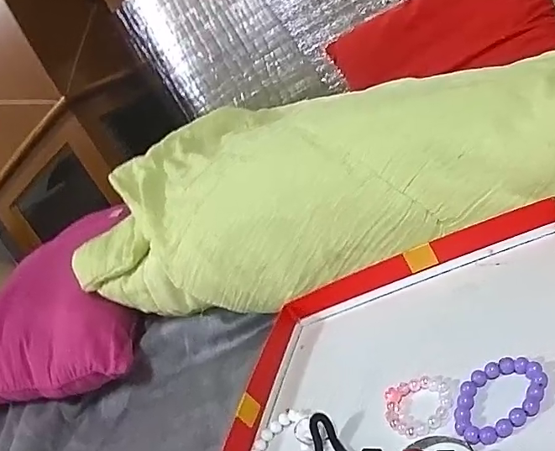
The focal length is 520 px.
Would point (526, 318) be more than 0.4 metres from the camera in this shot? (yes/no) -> no
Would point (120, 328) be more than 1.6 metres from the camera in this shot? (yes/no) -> no
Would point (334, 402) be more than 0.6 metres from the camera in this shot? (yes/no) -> no
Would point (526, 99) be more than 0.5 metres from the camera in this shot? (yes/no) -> no
